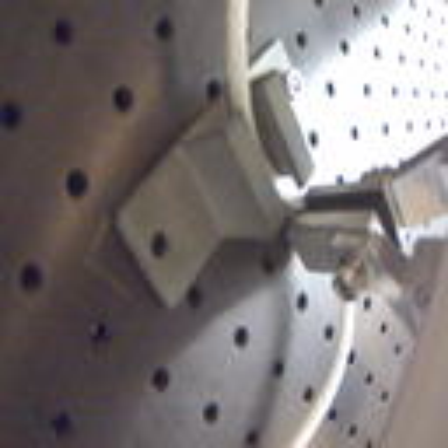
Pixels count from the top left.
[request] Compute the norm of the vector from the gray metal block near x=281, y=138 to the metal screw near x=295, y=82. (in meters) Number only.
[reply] 0.042
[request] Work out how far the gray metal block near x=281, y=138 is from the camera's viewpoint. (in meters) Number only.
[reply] 0.111
